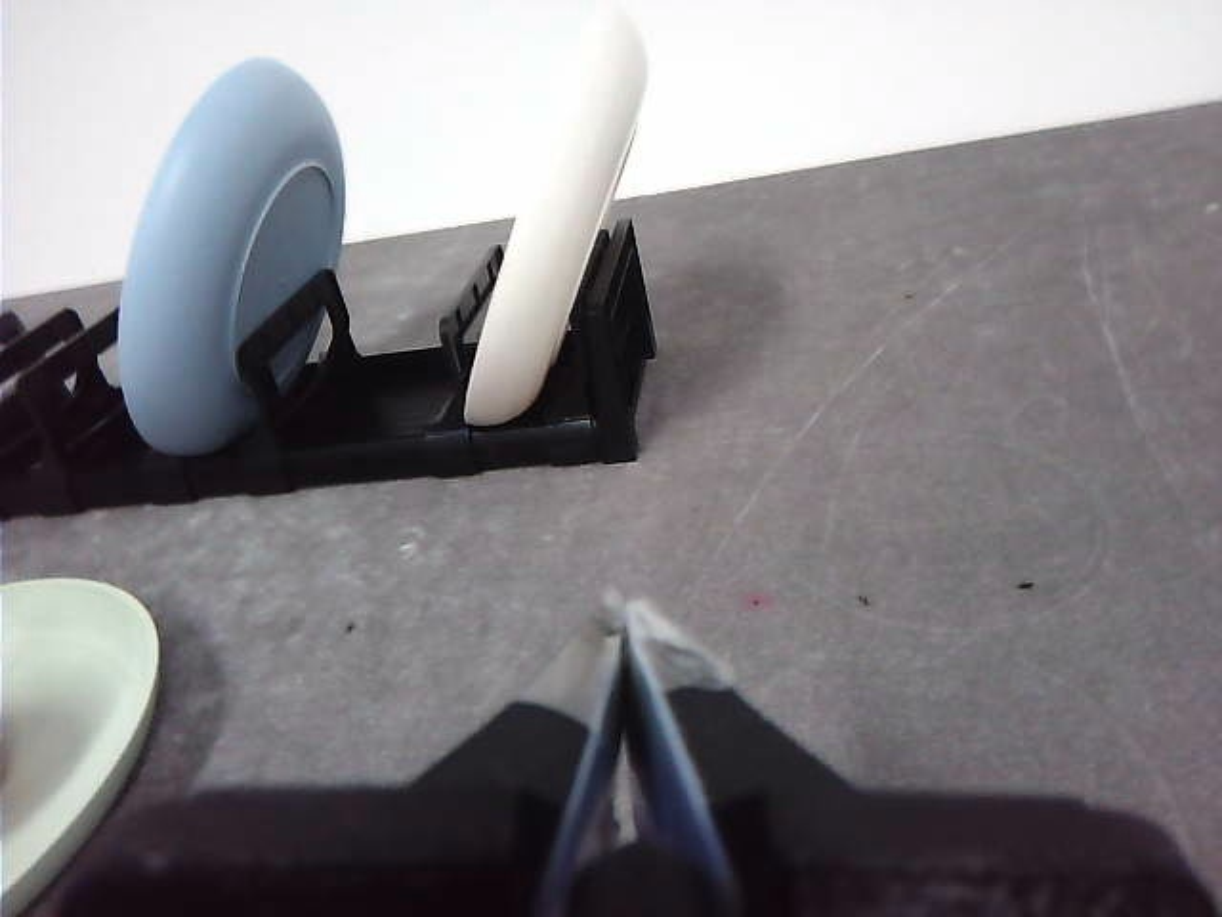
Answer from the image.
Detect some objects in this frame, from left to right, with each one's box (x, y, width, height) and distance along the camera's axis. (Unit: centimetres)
- white plate: [0, 579, 158, 336]; 34.5 cm
- black dish rack: [0, 220, 655, 298]; 46.0 cm
- white plate: [118, 59, 228, 396]; 36.1 cm
- white plate: [464, 2, 183, 424]; 31.4 cm

